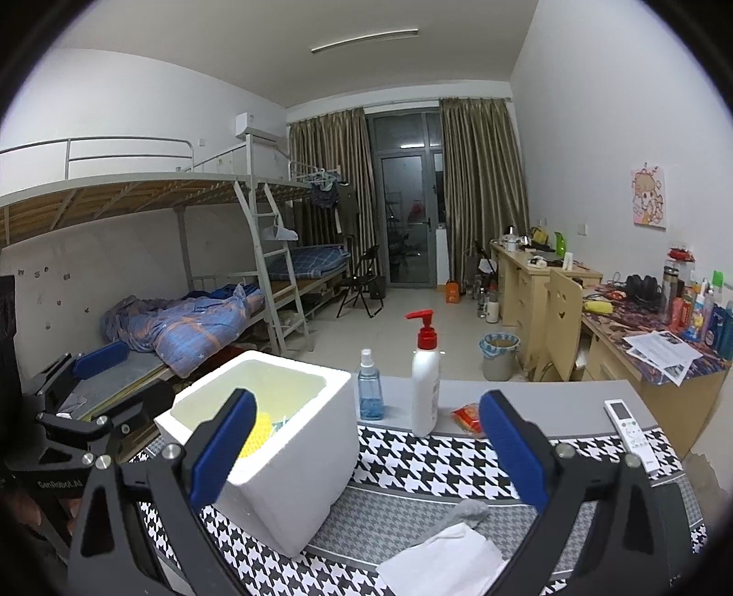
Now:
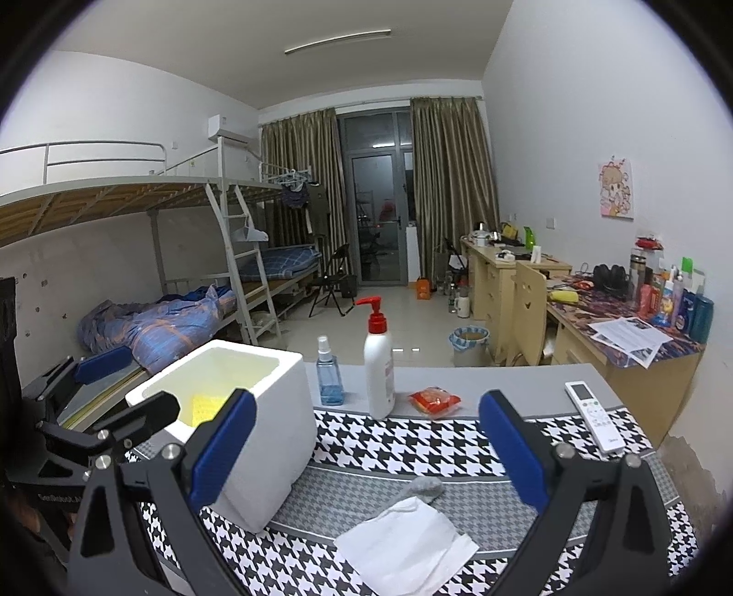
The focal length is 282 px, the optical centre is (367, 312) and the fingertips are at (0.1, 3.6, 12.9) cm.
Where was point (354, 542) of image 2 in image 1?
[398, 569]
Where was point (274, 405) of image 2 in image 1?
[320, 427]
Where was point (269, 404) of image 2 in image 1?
[315, 427]
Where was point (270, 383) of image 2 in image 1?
[319, 407]
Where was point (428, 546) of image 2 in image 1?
[474, 574]
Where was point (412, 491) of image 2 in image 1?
[458, 516]
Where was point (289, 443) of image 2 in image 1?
[332, 465]
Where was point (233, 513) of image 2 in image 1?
[266, 535]
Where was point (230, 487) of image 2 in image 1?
[261, 507]
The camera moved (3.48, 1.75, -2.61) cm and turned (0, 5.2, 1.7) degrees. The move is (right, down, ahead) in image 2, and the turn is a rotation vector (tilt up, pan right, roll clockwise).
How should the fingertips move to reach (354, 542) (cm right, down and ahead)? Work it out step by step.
Match in image 1: (398, 569)
Lens distortion: too large to triangulate
Estimated depth ≈ 22.2 cm
Right of the camera ≈ -1.3 cm
Down from the camera ≈ 24.2 cm
Offset = (right, down, depth) - fingertips = (-1.3, 24.2, 22.2) - (0.1, 3.6, 12.9) = (-1.4, 20.6, 9.3) cm
Is that point where the fingertips would close? no
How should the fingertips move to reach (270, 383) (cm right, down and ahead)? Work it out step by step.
Match in image 1: (319, 407)
Lens distortion: small
Corrected for the turn = (319, 407) rotated by (0, -5.2, -1.7) degrees = (295, 411)
Shift in y = 411 - 383 = 28 px
Pixels from centre = 411 - 312 = 99 px
Depth = (focal length · move down - pixels from centre · move ahead) / shift = (282 · 1.75 - 99 · (-2.61)) / 28 = (493.5 - (-258.39)) / 28 = 751.89 / 28 = 26.9 cm
Right of the camera ≈ -9.9 cm
Down from the camera ≈ 7.3 cm
Offset = (right, down, depth) - fingertips = (-9.9, 7.3, 26.9) - (0.1, 3.6, 12.9) = (-10.0, 3.7, 14.0) cm
Is that point where the fingertips would close? no
